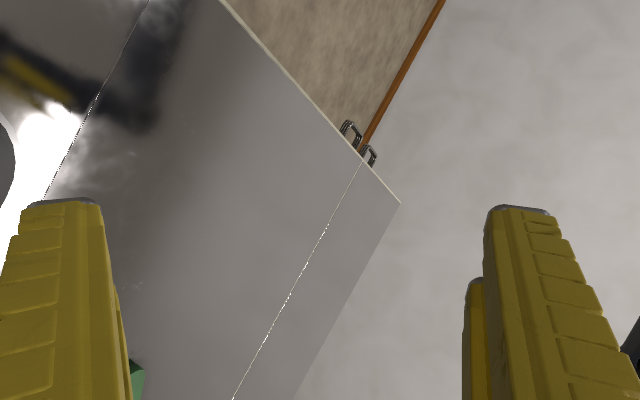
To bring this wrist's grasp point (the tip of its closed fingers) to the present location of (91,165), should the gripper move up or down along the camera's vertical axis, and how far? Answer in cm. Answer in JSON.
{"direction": "up", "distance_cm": 4.1}

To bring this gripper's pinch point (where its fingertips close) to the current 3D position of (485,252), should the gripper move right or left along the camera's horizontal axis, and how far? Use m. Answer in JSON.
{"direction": "right", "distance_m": 0.057}

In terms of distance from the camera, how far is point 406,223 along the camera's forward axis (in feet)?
9.619

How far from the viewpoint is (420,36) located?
3097 mm

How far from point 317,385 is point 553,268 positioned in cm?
312.4

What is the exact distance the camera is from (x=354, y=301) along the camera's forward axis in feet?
9.716

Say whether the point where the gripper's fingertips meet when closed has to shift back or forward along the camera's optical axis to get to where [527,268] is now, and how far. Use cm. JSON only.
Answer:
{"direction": "back", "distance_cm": 3.9}

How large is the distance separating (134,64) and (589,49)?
3.232 m

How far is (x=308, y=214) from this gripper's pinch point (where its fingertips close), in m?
0.494

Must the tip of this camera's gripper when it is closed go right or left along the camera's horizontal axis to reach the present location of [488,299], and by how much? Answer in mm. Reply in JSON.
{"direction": "right", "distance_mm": 51}

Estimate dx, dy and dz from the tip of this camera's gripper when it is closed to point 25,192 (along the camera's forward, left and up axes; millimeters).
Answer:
(96, 163, 23)

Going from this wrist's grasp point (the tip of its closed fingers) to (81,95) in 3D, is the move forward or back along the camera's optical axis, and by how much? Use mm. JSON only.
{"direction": "forward", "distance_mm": 97}

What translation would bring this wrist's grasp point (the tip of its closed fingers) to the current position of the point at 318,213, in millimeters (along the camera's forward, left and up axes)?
(529, -4, -3)

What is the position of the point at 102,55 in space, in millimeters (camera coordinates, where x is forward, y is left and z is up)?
(242, 125, 83)

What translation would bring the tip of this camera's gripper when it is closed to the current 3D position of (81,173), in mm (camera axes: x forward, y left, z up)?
(121, 145, 36)

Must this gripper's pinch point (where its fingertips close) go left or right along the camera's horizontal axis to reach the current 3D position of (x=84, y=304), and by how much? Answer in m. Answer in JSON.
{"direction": "left", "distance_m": 0.042}

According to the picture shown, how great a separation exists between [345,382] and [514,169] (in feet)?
6.026

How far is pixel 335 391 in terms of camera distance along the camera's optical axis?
114.48 inches

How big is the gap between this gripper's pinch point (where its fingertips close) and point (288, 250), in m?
0.499

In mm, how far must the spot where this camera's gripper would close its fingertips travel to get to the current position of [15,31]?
178
